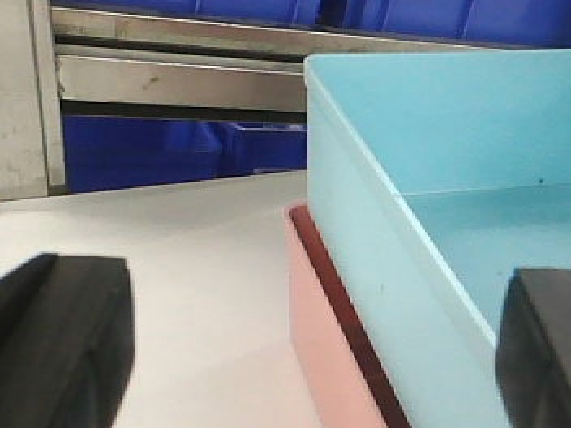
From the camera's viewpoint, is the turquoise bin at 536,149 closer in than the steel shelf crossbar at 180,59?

yes

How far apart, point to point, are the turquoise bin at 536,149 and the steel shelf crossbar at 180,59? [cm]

about 33.4 cm

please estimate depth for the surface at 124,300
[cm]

about 11.0 cm

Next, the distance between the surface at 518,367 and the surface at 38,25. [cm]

about 54.8 cm

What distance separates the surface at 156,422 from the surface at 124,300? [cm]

about 38.4 cm

